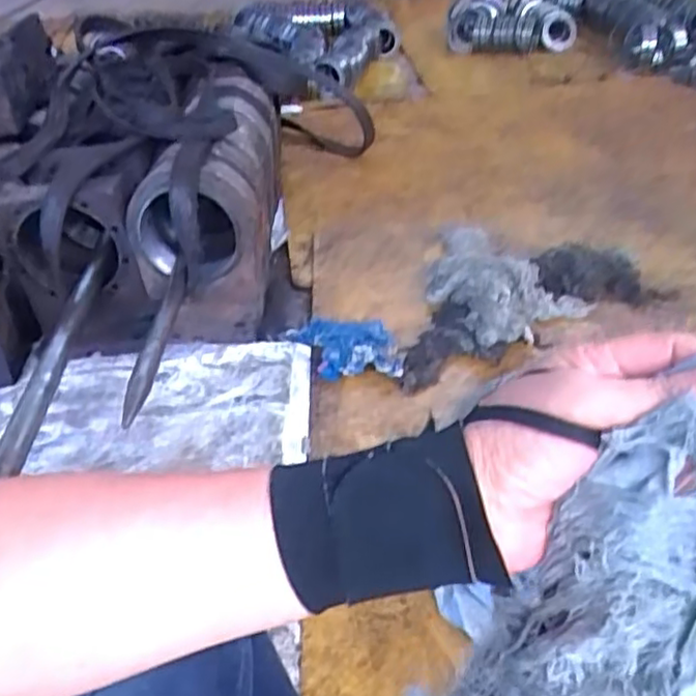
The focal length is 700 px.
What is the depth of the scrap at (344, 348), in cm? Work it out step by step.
Endpoints: (282, 338), (393, 338)
True span ≈ 19.2 cm
Span in the image = 393 − 282 = 111 px
Depth = focal length × true span ÷ span in the image = 700 × 19.2 ÷ 111 = 121.1 cm
